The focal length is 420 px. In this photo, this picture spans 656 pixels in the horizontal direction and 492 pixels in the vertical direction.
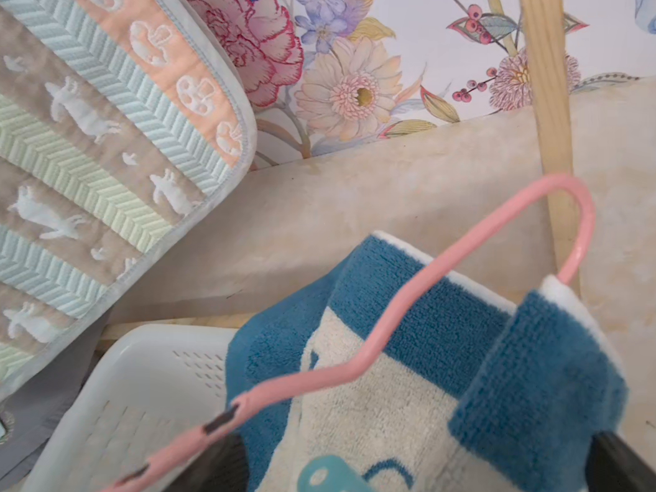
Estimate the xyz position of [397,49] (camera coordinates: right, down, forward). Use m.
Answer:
(0.069, -0.178, 0.392)

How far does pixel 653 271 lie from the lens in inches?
10.63

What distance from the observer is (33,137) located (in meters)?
0.297

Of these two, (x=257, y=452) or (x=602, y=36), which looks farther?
(x=602, y=36)

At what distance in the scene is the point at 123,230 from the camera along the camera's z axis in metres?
0.345

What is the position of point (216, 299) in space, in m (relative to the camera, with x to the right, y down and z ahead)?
(-0.113, 0.052, 0.488)

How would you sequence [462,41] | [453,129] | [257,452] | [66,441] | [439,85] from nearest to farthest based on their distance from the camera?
[257,452]
[66,441]
[462,41]
[439,85]
[453,129]

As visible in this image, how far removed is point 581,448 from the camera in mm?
104

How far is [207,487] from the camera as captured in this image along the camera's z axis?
0.089 metres

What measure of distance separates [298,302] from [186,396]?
0.144 metres

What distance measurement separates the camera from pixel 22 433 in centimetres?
48.2

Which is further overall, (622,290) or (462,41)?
(462,41)

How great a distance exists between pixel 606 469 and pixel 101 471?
0.344 m

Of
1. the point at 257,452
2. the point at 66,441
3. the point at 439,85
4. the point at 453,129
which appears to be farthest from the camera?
the point at 453,129

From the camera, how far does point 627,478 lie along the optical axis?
0.070m

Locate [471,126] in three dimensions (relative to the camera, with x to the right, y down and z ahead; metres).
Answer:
(0.159, -0.124, 0.435)

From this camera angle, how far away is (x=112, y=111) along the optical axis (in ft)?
1.038

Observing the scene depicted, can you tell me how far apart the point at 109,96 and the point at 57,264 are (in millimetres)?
111

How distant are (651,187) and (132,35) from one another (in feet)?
1.326

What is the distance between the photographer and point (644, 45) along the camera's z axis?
331 mm

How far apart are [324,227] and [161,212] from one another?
165 mm

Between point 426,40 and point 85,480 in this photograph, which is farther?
point 426,40

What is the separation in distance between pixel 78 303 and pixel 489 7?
0.391 meters
